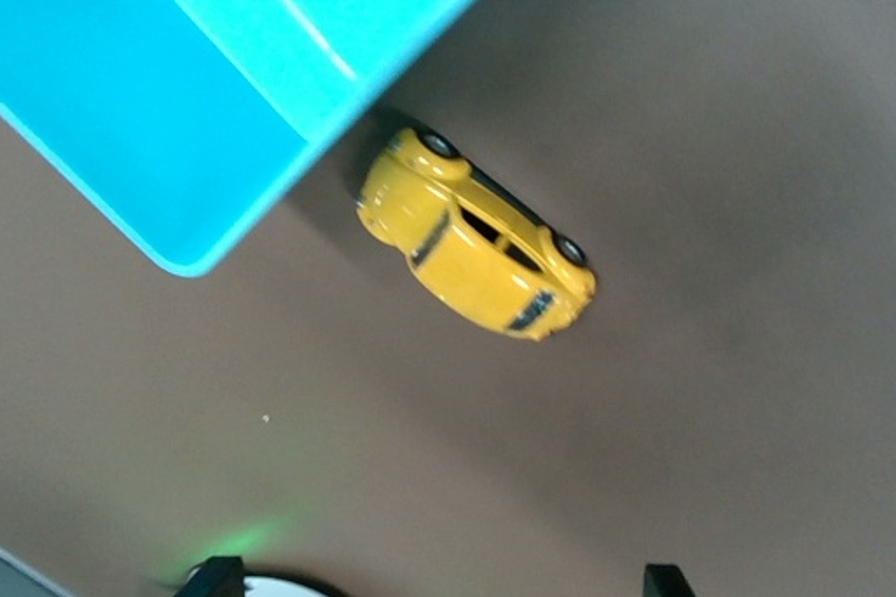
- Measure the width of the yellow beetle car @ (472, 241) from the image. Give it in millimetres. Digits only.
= 51
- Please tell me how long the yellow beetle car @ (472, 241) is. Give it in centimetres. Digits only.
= 10.5
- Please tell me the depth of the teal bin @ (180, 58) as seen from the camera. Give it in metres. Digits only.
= 0.253
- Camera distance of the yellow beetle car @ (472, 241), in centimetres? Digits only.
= 26.3
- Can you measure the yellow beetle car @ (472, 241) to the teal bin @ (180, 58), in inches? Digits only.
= 5.1
